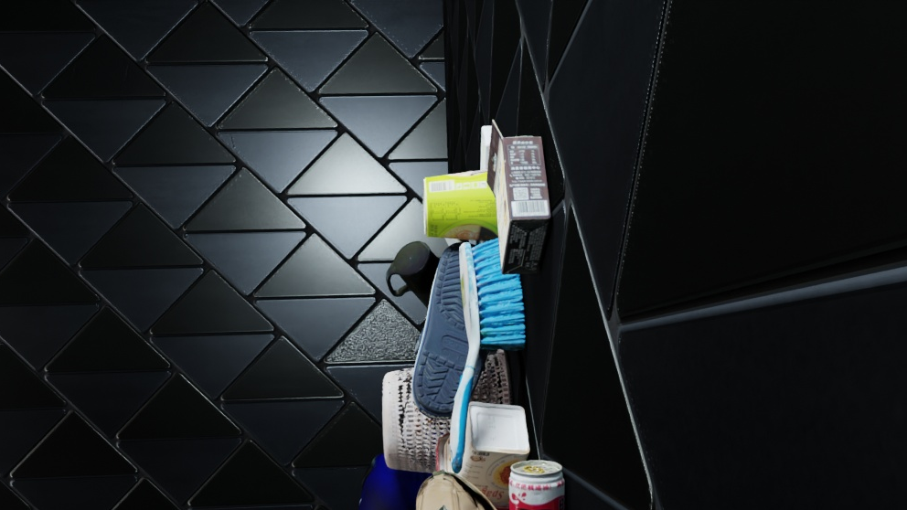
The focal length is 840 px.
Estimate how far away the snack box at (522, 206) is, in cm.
89.5
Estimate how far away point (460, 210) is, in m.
1.086
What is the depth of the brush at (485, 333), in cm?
104.4
